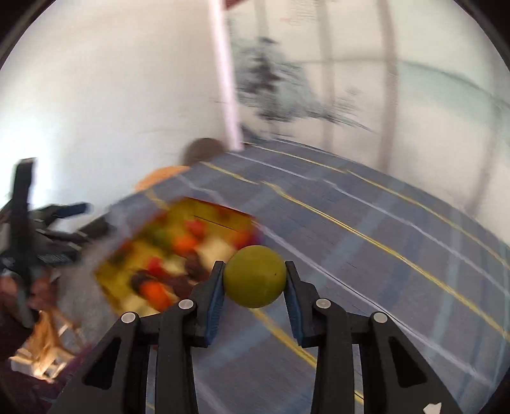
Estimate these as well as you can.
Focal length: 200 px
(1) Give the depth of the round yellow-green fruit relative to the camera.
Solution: About 9.6cm
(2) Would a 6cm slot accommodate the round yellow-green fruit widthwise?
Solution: Yes
